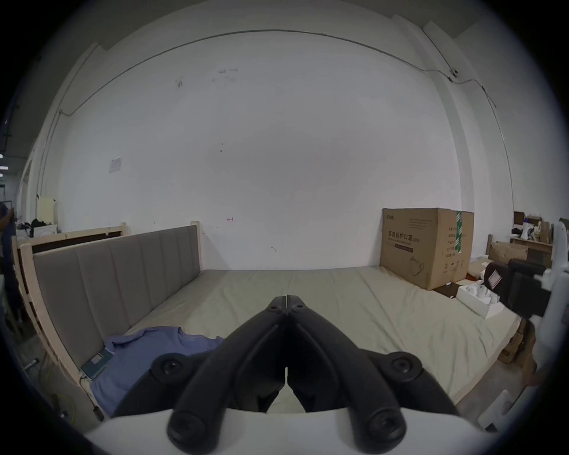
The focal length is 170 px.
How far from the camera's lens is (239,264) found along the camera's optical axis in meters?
1.251

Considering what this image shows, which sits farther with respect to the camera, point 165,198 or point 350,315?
point 165,198

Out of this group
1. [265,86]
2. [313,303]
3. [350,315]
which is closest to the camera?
[350,315]

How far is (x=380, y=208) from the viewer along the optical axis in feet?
4.158

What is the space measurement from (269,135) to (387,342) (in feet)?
4.670

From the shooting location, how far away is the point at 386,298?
2.376ft

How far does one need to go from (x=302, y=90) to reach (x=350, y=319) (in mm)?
1675

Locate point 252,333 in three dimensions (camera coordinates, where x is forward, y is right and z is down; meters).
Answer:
(0.068, -0.015, 0.049)

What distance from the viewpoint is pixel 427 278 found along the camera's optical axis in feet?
2.445

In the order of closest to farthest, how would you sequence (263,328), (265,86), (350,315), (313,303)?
(263,328), (350,315), (313,303), (265,86)

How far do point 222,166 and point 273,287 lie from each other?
944 millimetres

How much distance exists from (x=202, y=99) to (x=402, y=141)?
1889mm

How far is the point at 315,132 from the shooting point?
3.884 feet

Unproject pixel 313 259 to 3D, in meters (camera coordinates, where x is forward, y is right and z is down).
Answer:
(1.274, 0.223, 0.245)

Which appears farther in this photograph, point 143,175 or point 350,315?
point 143,175

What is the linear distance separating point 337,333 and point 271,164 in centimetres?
125.3

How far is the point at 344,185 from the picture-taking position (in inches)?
48.58

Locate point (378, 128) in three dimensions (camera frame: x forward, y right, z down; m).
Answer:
(1.191, 0.843, -0.899)

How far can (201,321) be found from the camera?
56.0 centimetres

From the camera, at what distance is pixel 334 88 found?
1.143 meters

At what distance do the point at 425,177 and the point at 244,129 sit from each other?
175.6 cm

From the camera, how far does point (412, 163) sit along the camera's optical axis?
123.5 cm

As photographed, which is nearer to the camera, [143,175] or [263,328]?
[263,328]
